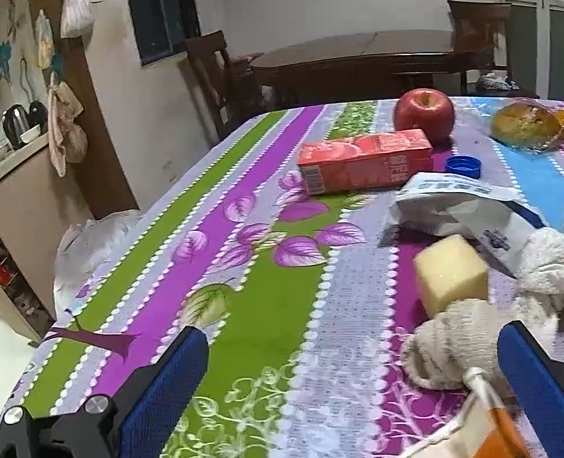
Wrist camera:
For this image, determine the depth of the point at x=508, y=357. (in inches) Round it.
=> 4 inches
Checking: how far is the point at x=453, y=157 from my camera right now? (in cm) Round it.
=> 34 centimetres
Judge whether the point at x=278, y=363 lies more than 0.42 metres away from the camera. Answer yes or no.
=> No
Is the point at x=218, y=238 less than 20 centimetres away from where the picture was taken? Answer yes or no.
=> No
